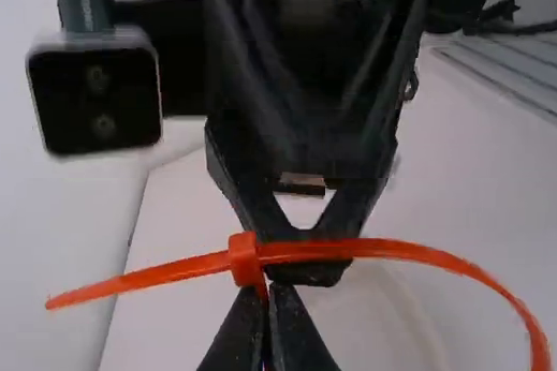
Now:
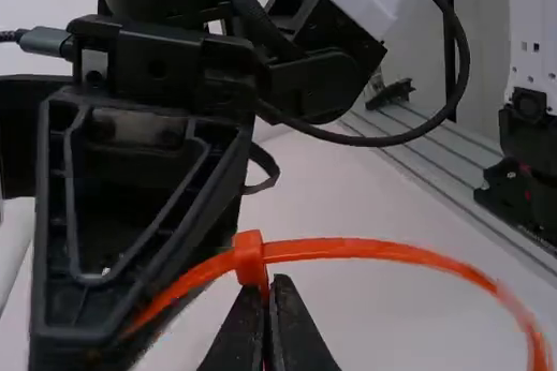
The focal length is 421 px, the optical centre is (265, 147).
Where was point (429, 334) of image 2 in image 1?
[536, 251]
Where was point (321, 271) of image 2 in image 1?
[418, 197]
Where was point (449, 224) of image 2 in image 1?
out of view
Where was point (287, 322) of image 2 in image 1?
on the gripper
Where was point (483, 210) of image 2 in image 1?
out of view
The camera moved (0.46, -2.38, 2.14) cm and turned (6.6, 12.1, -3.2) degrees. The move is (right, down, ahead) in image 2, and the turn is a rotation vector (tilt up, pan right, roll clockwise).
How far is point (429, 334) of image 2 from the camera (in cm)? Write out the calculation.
Match in image 1: (536, 251)
Lens distortion: small
Without the rotation = (536, 251) rotated by (-6.6, -12.1, 3.2) degrees = (424, 302)
Shift in y = 302 - 334 = -32 px
Pixels from centre = 302 - 147 = 155 px
Depth = (focal length * move down - pixels from centre * move ahead) / shift = (421 * (-2.38) - 155 * 2.14) / (-32) = (-1001.98 - 331.7) / (-32) = -1333.68 / (-32) = 41.7 cm
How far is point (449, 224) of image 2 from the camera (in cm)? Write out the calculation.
Match in image 1: out of view, so can't triangulate
Depth by eye ≈ 55.5 cm
